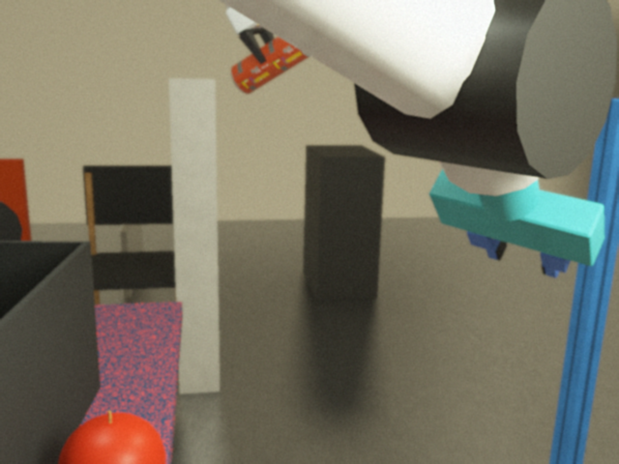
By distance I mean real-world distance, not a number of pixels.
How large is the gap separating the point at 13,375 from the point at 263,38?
72.7cm

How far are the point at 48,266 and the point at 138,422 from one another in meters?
0.233

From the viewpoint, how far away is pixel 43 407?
51.3cm

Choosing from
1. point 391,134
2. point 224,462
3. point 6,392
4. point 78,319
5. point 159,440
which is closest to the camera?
point 391,134

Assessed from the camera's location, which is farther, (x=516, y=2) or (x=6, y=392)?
(x=6, y=392)

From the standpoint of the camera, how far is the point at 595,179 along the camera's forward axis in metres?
1.617

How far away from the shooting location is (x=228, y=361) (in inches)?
108.17

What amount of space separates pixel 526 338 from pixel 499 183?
2.867m

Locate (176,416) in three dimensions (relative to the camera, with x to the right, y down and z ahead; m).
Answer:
(-0.499, 0.691, 2.307)

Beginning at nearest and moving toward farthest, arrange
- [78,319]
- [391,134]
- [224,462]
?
[391,134], [78,319], [224,462]

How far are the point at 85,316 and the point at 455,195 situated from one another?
1.272 feet

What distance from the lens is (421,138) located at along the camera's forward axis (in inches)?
15.04

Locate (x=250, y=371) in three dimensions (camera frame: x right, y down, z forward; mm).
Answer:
(-257, 604, 2657)

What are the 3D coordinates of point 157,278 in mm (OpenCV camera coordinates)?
(-598, 184, 2413)

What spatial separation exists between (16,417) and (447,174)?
365 mm

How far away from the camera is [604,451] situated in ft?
7.067

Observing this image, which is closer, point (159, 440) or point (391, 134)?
point (391, 134)

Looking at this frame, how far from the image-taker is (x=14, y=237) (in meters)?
0.740

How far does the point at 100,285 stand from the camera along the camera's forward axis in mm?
2348

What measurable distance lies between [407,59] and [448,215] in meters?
0.249

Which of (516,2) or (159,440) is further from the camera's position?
(159,440)

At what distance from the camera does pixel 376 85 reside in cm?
33.8

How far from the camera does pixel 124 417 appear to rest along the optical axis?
49.7cm
